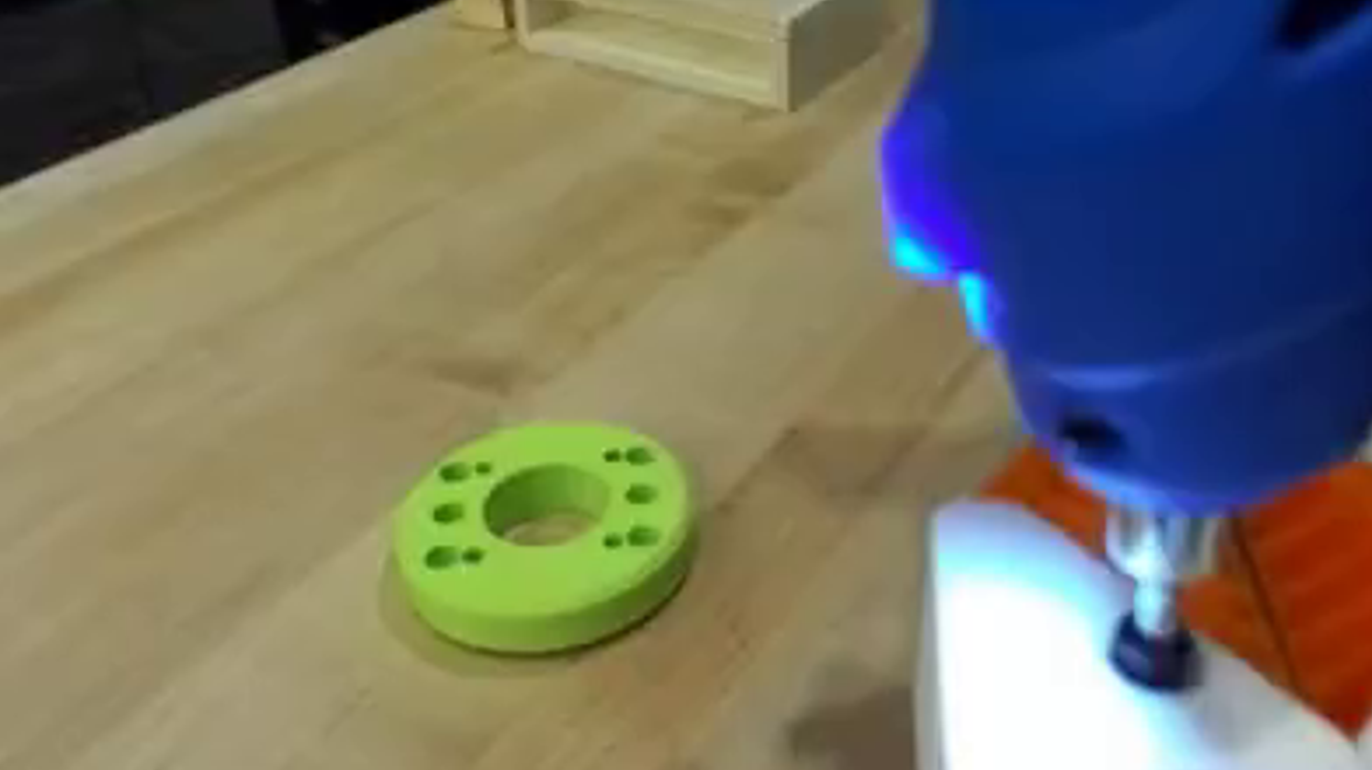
Operator: Not the length, the width: how wide is the lime green disc?
Robot: Approx. 8.7 cm.
Operator: I'd like the distance from the camera to the lime green disc.
Robot: Approx. 40.5 cm.
